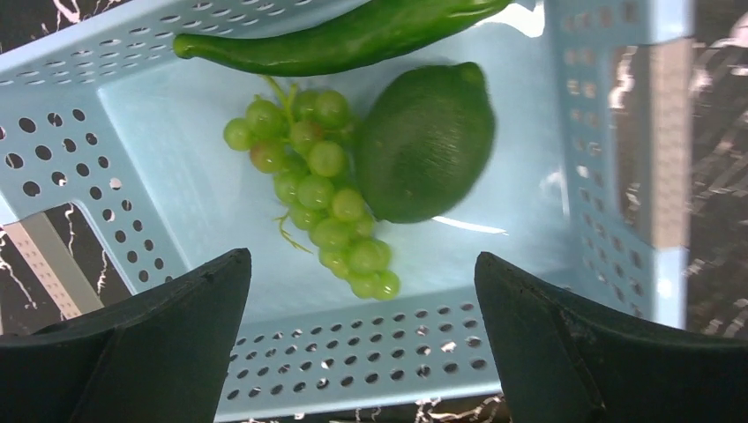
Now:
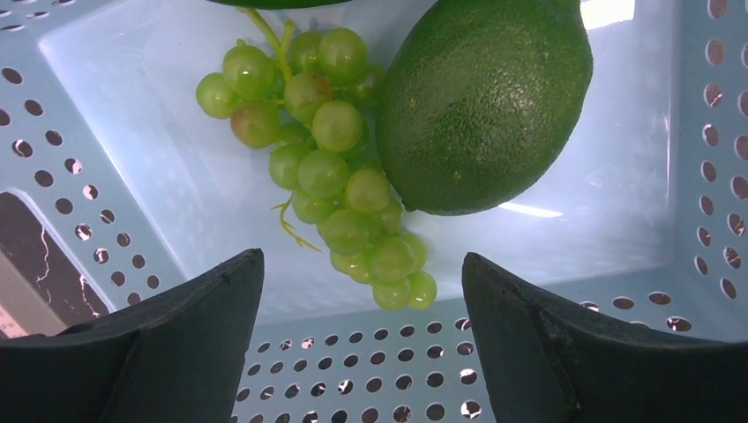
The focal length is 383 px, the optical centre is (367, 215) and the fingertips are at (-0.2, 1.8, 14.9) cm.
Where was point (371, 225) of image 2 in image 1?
[350, 231]
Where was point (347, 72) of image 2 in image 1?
[334, 120]
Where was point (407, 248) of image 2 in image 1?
[377, 248]
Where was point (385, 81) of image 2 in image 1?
[361, 128]
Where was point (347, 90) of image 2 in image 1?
[334, 133]
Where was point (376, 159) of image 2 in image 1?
[354, 183]
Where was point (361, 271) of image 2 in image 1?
[341, 267]
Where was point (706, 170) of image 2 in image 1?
[582, 194]
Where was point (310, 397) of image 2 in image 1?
[299, 372]
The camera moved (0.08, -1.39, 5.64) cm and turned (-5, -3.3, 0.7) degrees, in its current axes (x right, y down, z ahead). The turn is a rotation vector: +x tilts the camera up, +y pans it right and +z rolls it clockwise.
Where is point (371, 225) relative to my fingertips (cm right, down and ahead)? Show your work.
Match in image 1: (350, 231)
Lens distortion: small
Corrected for the turn = (350, 231) rotated by (5, 3.3, -0.7) degrees = (372, 198)
Disparity in y = 198 - 225 = -27 px
Pixels from centre = 198 - 215 = -17 px
Depth = (focal length * move down - pixels from centre * move ahead) / disparity = (383 * (-1.39) - (-17) * 5.64) / (-27) = (-532.37 - (-95.88)) / (-27) = -436.49 / (-27) = 16.2 cm
Right of the camera = (x - centre x) * depth / focal length = (371 - 367) * 16.2 / 383 = 0.2 cm
Down from the camera = (y - centre y) * depth / focal length = (225 - 215) * 16.2 / 383 = 0.4 cm
Offset = (right, down, depth) - fingertips = (0.2, 0.4, 16.2) - (-0.2, 1.8, 14.9) = (0.4, -1.4, 1.3) cm
Would closing now pinch that exact spot? no
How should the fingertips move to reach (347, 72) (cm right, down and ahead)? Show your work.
Match in image 1: (334, 120)
Lens distortion: small, but there's too little parallax to triangulate reliably
Depth by eye ~ 14.2 cm
Right of the camera = (x - centre x) * depth / focal length = (347 - 367) * 14.2 / 383 = -0.7 cm
Down from the camera = (y - centre y) * depth / focal length = (72 - 215) * 14.2 / 383 = -5.3 cm
Offset = (right, down, depth) - fingertips = (-0.7, -5.3, 14.2) - (-0.2, 1.8, 14.9) = (-0.5, -7.1, -0.7) cm
Would closing now pinch that exact spot? no
